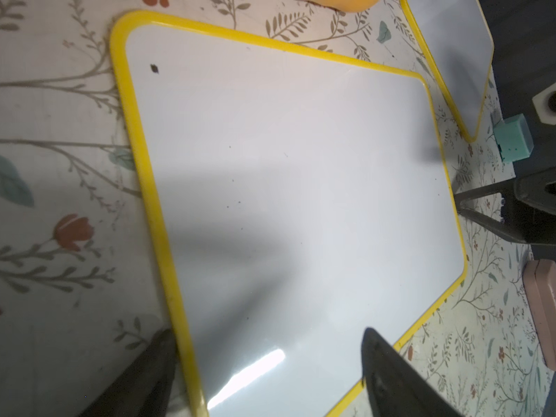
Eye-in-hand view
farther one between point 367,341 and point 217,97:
Point 217,97.
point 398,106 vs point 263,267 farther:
Point 398,106.
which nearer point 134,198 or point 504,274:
Point 134,198.
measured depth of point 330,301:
151 mm.
